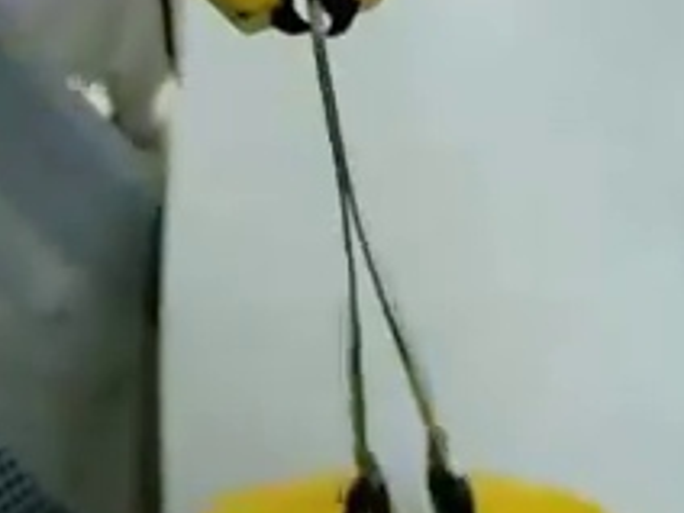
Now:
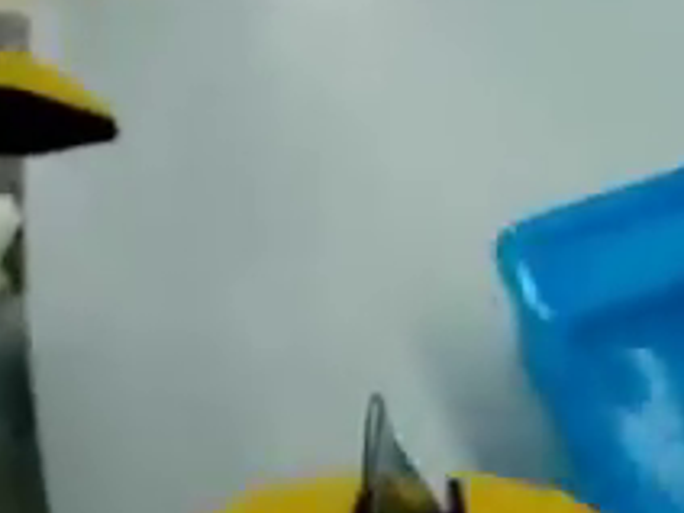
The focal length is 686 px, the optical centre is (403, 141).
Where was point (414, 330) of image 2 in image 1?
out of view
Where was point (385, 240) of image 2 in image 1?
[646, 153]
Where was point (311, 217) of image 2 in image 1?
[556, 112]
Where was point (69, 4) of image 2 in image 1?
out of view
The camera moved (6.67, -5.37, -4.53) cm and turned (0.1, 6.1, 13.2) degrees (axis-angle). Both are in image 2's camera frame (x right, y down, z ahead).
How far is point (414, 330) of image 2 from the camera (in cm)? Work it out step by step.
Match in image 1: out of view, so can't triangulate
Estimated depth ≈ 24.8 cm
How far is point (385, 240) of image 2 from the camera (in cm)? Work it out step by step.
Match in image 1: (646, 153)
Lens distortion: too large to triangulate
Estimated depth ≈ 28.4 cm
